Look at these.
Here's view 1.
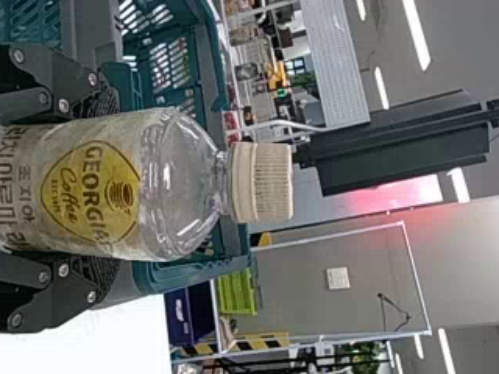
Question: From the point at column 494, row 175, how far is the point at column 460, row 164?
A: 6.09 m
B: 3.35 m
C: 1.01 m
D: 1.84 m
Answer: D

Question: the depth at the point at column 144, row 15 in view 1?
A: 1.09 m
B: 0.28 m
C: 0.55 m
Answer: C

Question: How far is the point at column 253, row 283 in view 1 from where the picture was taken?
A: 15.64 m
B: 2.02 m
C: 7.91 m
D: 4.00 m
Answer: B

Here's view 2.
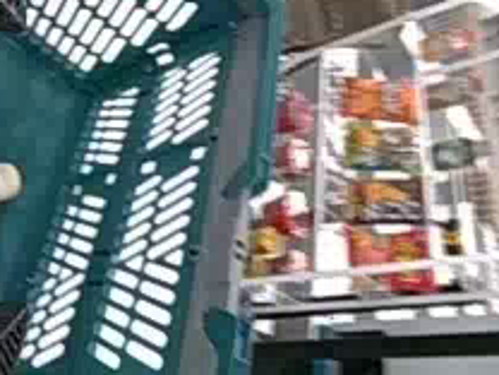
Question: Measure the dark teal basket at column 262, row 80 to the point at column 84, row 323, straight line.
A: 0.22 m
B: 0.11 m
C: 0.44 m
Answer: A

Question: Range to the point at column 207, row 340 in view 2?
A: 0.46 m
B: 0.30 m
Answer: B

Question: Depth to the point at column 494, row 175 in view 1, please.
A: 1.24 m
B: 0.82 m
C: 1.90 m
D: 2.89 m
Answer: D

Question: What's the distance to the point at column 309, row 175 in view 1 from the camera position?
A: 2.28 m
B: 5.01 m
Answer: A

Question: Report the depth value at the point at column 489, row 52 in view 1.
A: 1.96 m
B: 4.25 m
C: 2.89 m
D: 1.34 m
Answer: C

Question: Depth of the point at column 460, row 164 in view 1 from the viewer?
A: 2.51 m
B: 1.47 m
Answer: B

